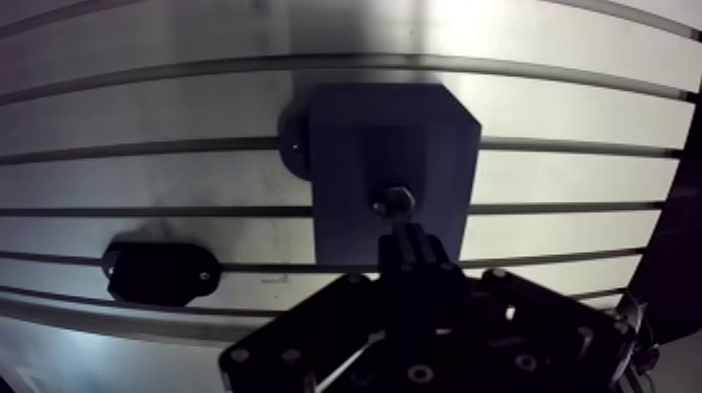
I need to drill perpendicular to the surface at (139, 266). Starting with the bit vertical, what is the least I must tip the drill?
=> 43°.
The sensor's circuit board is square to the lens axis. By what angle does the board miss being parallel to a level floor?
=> 31°.
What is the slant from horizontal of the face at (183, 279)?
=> 24°.
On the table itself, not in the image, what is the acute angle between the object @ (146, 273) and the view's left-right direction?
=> 1°.
